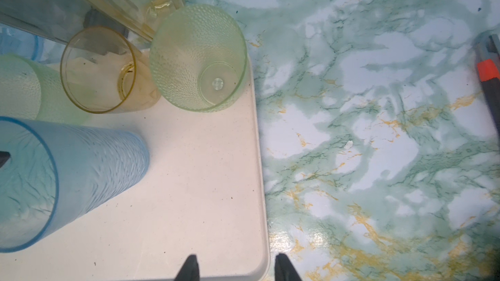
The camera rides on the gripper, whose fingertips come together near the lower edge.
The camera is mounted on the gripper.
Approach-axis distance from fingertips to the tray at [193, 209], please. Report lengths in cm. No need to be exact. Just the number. 15
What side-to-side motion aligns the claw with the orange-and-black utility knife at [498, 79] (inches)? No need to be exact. 11 right
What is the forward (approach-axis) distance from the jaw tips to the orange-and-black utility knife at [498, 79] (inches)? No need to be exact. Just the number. 7
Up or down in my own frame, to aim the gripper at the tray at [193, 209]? down
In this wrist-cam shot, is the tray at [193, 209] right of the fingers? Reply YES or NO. NO
